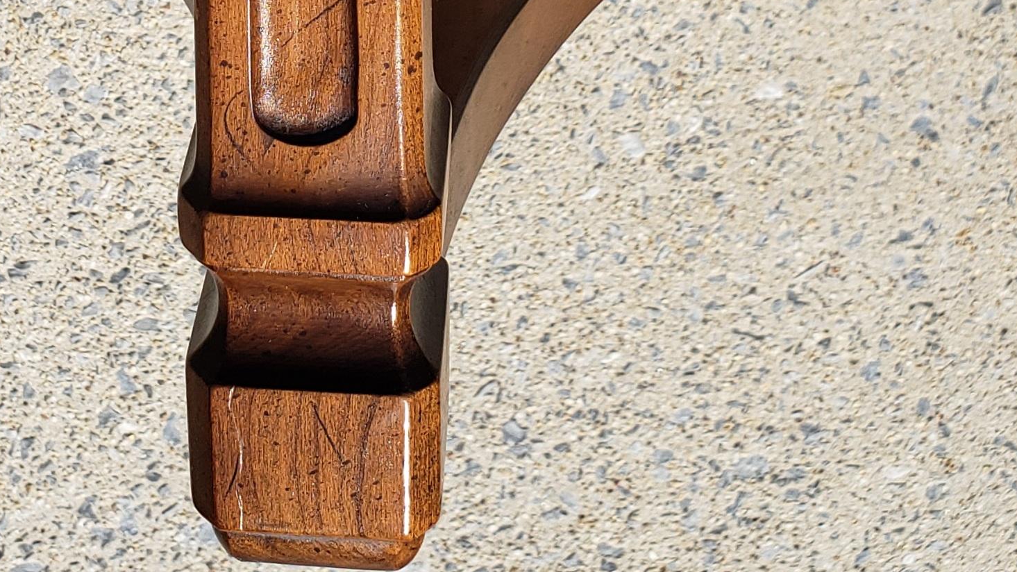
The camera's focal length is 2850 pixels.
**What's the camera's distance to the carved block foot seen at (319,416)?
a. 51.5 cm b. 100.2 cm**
a

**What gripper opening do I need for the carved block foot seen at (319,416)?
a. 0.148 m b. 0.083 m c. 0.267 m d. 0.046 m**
d

